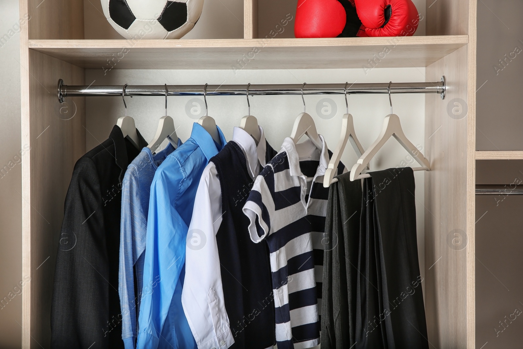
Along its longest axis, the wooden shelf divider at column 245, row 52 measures 38.6 inches.
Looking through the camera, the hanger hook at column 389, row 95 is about 47.9 inches away.
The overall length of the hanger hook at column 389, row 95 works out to 2.9 inches.
